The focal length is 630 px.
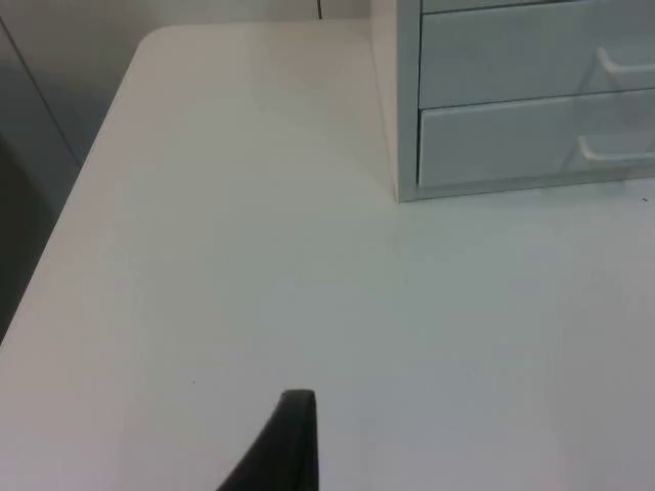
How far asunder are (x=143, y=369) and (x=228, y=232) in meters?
0.14

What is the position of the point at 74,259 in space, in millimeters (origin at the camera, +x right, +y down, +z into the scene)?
(-216, 2, 530)

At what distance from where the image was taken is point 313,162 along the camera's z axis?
0.59 m

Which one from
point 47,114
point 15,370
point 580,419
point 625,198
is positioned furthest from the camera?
point 47,114

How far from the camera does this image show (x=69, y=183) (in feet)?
3.05

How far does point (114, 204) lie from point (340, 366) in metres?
0.27

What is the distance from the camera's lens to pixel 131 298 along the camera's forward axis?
0.50 m

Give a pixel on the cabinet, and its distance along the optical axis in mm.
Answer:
(513, 113), 470 mm

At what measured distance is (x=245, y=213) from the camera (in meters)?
0.55

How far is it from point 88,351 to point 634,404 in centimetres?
38.1

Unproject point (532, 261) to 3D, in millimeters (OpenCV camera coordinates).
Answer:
(156, 4, 491)

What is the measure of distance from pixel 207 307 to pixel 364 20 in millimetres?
423

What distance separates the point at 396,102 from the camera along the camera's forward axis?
464mm

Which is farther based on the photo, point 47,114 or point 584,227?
point 47,114

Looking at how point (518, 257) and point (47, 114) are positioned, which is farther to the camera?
point (47, 114)

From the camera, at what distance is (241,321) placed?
47.6 centimetres

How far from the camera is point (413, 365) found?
0.44m

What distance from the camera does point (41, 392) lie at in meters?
0.45
